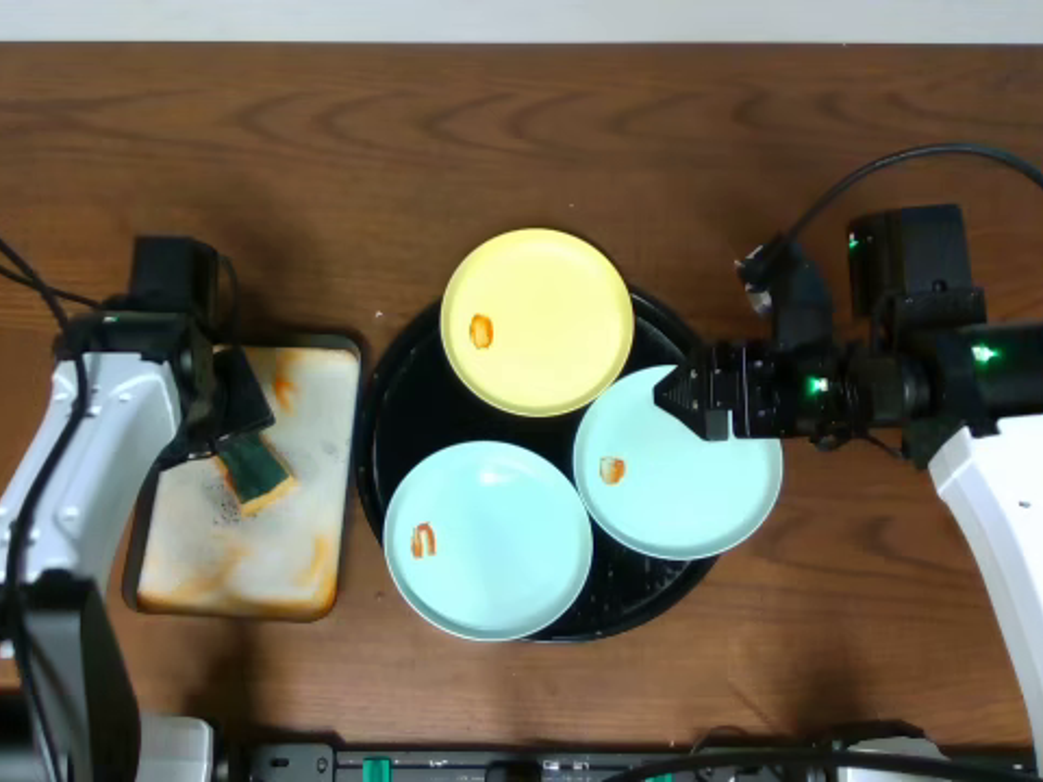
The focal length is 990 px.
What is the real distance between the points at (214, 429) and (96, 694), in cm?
34.0
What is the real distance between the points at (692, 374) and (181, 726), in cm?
42.0
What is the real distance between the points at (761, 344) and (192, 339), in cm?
36.4
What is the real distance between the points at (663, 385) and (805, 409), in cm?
11.6
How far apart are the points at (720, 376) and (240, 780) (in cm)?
45.4
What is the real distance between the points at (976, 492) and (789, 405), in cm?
16.8
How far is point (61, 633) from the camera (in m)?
0.426
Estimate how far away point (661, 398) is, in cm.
72.2
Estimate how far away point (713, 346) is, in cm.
65.2
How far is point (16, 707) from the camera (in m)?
0.455
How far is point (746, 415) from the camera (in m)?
0.635
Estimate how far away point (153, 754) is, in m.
0.592
